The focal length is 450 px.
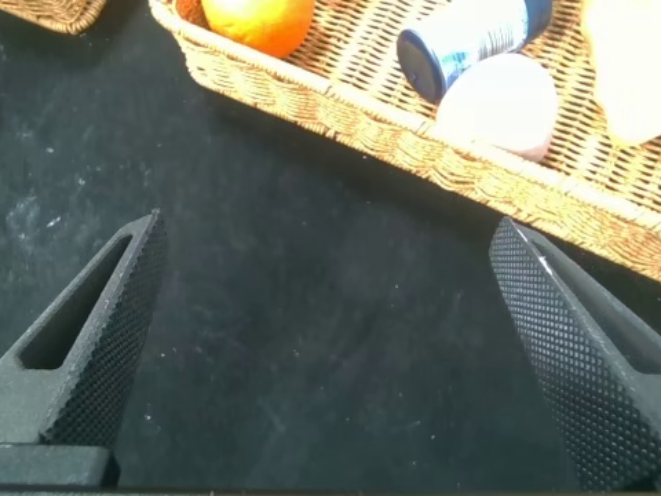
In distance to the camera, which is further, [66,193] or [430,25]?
[66,193]

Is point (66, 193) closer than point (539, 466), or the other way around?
point (539, 466)

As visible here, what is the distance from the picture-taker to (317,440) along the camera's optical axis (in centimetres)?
27.2

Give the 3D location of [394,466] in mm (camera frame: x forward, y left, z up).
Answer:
(267, -38, -130)

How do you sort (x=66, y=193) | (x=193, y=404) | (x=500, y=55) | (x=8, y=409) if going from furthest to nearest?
1. (x=66, y=193)
2. (x=193, y=404)
3. (x=500, y=55)
4. (x=8, y=409)

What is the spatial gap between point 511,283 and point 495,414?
17.9 cm

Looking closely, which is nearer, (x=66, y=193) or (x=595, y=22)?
(x=595, y=22)

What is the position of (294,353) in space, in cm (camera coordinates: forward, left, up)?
(28.4, 2.4, -6.7)

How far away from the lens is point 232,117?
0.322 meters

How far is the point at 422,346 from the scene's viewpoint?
0.281m

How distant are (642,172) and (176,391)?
1.069 ft

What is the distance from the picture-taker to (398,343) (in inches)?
11.09

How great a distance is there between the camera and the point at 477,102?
0.820 feet

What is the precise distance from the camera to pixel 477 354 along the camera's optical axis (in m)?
0.278

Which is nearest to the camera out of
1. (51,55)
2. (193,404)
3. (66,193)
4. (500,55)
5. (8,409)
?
(8,409)

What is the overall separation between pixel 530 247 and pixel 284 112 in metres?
0.231

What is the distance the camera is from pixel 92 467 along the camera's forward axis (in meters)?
0.061

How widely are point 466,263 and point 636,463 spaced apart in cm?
21.9

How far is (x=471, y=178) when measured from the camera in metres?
0.273

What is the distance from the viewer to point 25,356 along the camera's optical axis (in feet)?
0.252

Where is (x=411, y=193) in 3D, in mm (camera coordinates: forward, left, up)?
(302, -53, 36)

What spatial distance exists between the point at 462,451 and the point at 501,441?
2.4cm

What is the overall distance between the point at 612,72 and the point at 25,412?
12.39 inches
